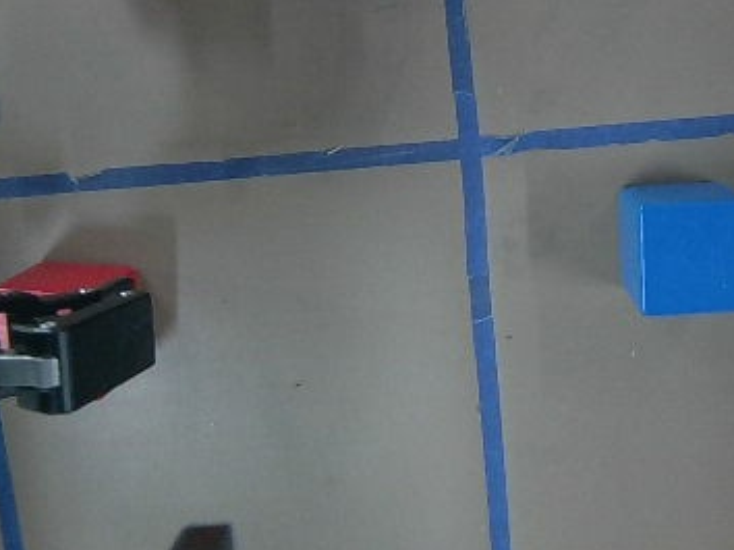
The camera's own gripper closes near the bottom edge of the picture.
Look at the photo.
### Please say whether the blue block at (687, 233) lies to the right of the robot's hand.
yes

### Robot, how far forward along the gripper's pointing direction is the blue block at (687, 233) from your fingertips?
25.4cm.

